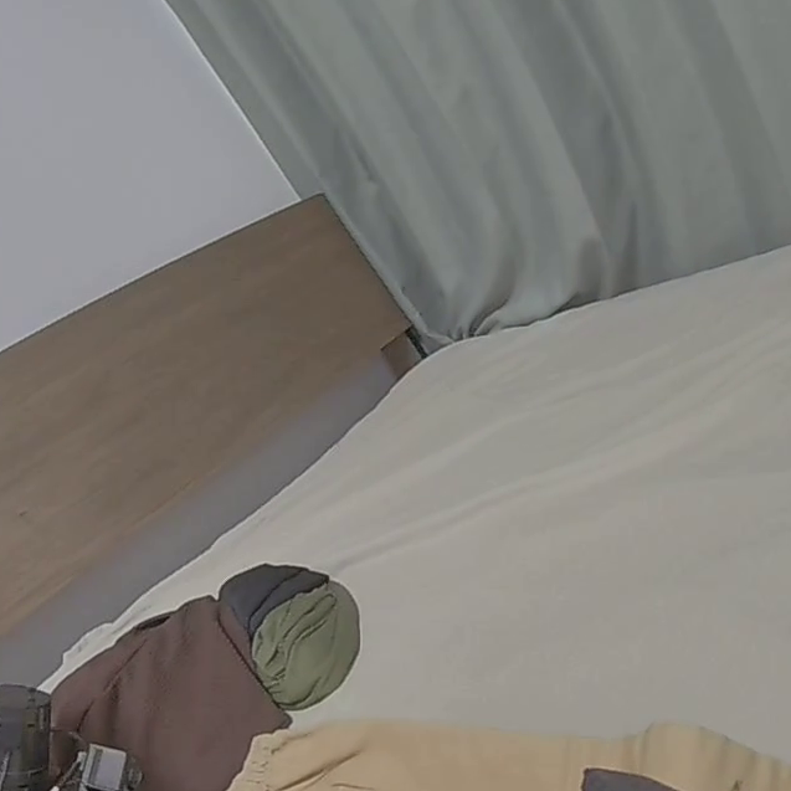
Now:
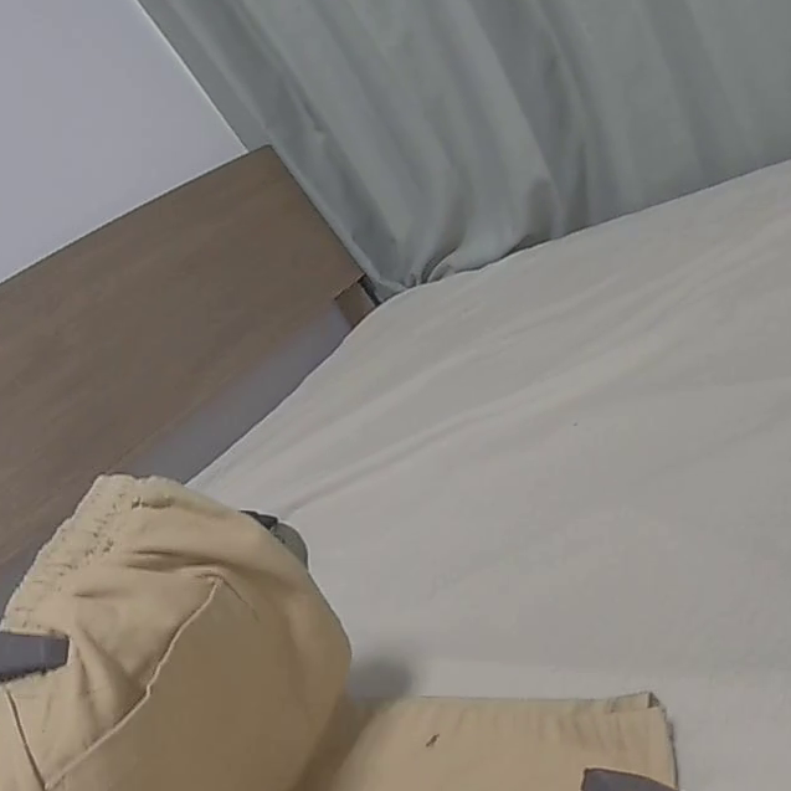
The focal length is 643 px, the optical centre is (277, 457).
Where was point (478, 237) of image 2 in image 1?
[527, 294]
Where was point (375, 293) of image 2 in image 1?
[422, 345]
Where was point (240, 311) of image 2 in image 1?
[288, 358]
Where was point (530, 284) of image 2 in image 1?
[580, 347]
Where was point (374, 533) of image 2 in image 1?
[426, 598]
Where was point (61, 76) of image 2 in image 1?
[120, 118]
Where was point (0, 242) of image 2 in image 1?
[56, 281]
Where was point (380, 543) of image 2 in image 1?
[432, 609]
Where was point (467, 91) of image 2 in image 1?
[521, 150]
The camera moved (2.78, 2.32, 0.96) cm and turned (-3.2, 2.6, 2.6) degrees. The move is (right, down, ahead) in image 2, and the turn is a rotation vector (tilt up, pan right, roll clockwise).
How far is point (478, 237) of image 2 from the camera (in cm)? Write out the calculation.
Match in image 1: (527, 294)
Lens distortion: too large to triangulate
Estimated depth ≈ 127.9 cm
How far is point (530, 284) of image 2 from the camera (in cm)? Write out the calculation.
Match in image 1: (580, 347)
Lens distortion: too large to triangulate
Estimated depth ≈ 98.6 cm
